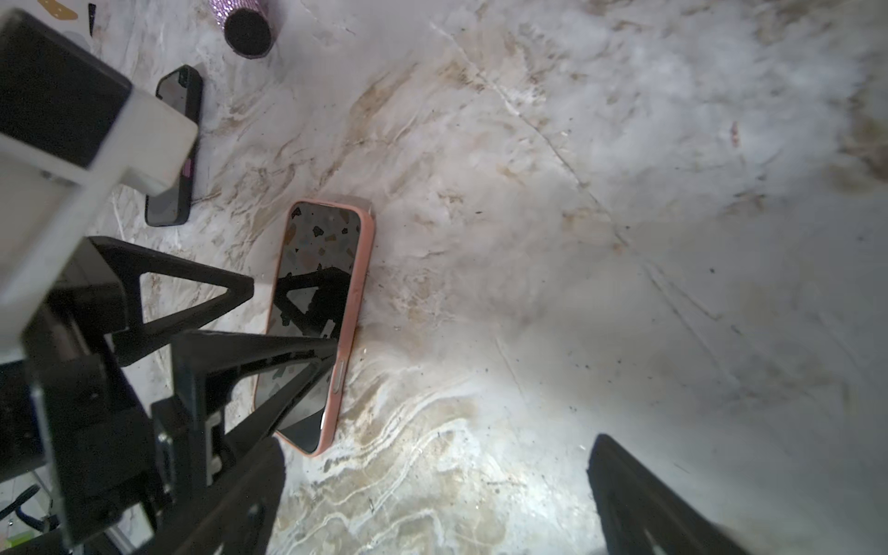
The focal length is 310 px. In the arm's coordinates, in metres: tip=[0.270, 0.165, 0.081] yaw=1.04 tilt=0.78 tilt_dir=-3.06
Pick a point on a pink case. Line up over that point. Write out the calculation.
Pink case: pixel (357, 288)
Where the gripper would land: (501, 403)
Offset right in the picture ~ -0.088 m
Offset up in the picture ~ 0.056 m
Picture right, in the arm's axes = (cos(yaw), sin(yaw)) = (cos(1.04), sin(1.04)) = (0.506, 0.862)
Picture up, in the arm's axes = (-sin(yaw), cos(yaw)) = (-0.862, 0.506)
Move = offset right * picture right + offset up * picture up = -0.088 * (0.506, 0.862) + 0.056 * (-0.862, 0.506) = (-0.093, -0.048) m
New position = tip + move = (0.270, 0.165) + (-0.093, -0.048) = (0.177, 0.117) m
Length of the move = sqrt((-0.093)**2 + (-0.048)**2) = 0.105 m
Lined up before the move (within 0.02 m)? 0.105 >= 0.02, so no
